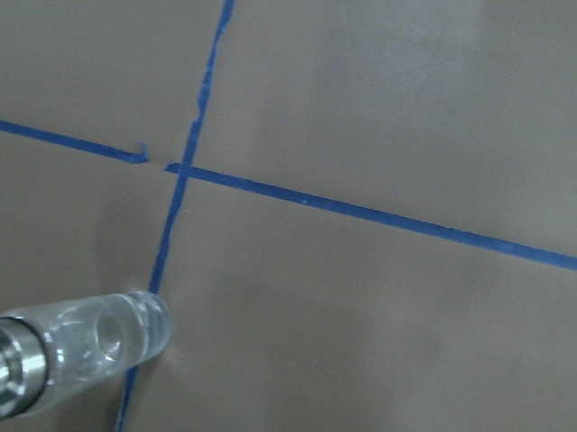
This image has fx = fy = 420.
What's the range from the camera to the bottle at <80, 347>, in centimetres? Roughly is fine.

27

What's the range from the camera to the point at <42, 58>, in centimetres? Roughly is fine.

41

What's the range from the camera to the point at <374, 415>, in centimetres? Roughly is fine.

34

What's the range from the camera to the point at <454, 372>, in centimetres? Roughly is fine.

34

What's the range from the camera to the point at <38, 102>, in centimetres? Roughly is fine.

41

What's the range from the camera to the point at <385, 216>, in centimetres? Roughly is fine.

35

